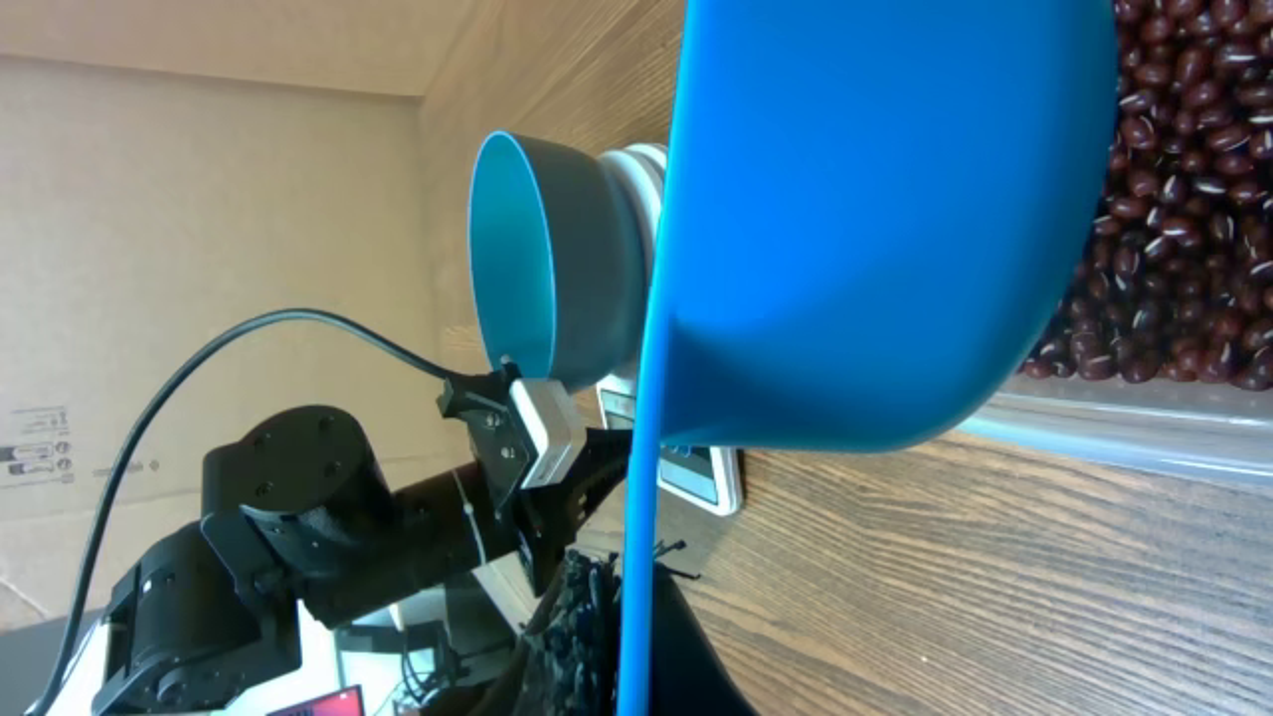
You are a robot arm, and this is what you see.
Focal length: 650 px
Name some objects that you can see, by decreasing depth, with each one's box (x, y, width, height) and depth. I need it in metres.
- cardboard box: [0, 58, 467, 572], 0.931 m
- white digital scale: [597, 143, 145, 372], 0.377 m
- blue-gray cup: [467, 131, 179, 261], 0.310 m
- dark red bean: [1120, 88, 40, 27], 0.170 m
- dark red bean: [1108, 197, 44, 24], 0.169 m
- dark red bean: [1078, 354, 40, 28], 0.166 m
- dark red bean: [1120, 350, 42, 34], 0.159 m
- dark red bean: [1182, 80, 41, 29], 0.157 m
- dark red bean: [1197, 99, 38, 32], 0.154 m
- dark red bean: [1213, 42, 46, 28], 0.153 m
- dark red bean: [1207, 213, 28, 32], 0.152 m
- dark red bean: [1215, 153, 40, 24], 0.151 m
- dark red bean: [1124, 117, 127, 34], 0.150 m
- dark red bean: [1211, 306, 34, 34], 0.143 m
- clear plastic container: [961, 374, 312, 111], 0.128 m

